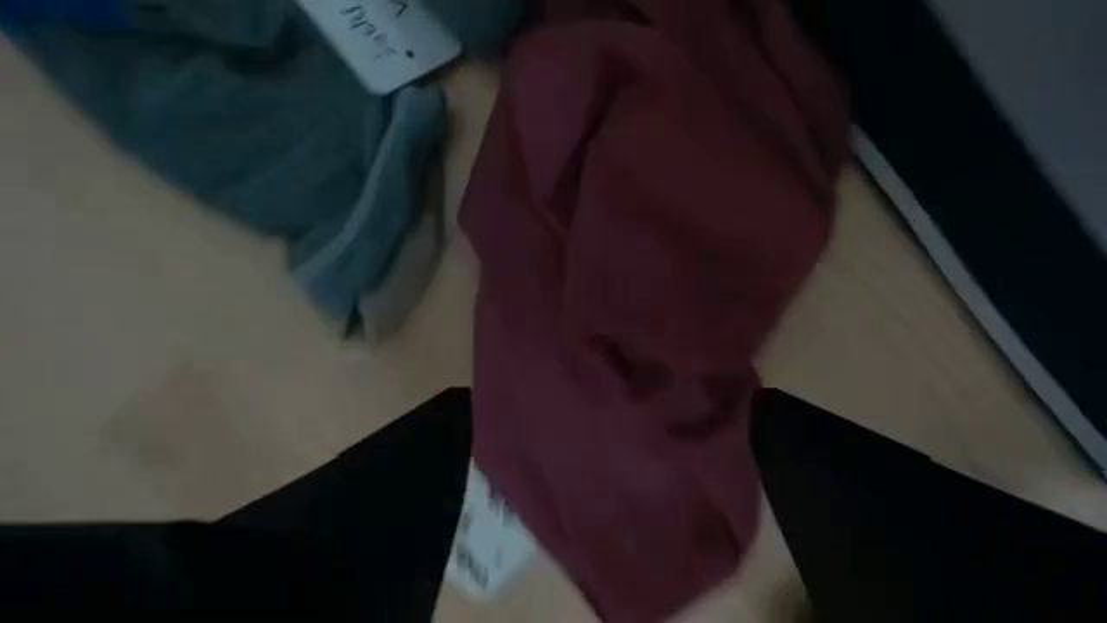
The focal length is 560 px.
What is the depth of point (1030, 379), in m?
0.205
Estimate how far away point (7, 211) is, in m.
0.180
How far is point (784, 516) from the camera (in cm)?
9.3
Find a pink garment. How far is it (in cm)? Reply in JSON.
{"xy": [651, 192], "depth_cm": 16.9}
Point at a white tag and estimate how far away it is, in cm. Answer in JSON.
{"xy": [393, 44], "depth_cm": 17.6}
